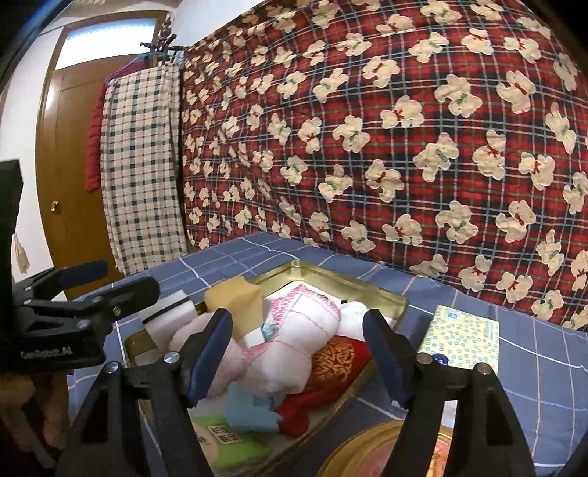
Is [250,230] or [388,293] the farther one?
[250,230]

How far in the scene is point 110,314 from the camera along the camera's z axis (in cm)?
8.7

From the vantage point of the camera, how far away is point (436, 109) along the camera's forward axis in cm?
24.3

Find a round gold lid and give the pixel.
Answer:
(371, 446)

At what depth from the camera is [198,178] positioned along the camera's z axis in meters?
0.815

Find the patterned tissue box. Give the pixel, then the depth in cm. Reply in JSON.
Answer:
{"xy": [464, 339], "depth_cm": 16.7}

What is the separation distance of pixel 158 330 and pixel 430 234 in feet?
1.331

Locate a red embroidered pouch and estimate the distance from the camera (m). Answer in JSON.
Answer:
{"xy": [336, 357], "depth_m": 0.179}

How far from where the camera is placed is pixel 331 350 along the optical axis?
183 mm

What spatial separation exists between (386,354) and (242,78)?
69.1 centimetres

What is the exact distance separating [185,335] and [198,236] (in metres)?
0.797

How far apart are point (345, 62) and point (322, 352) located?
477mm

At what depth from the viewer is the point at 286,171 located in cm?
49.3

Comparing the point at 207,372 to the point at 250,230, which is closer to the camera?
the point at 207,372

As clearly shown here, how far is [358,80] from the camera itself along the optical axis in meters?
0.303

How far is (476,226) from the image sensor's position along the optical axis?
0.275m

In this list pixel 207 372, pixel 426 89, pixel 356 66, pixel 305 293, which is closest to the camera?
pixel 207 372

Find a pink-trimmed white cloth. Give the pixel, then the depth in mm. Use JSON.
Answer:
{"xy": [294, 330], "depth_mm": 181}

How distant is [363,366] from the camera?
6.89 inches

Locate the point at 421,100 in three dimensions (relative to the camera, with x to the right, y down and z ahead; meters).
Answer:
(0.195, -0.237, 0.252)

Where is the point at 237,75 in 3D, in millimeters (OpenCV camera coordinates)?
(-174, -520, 492)
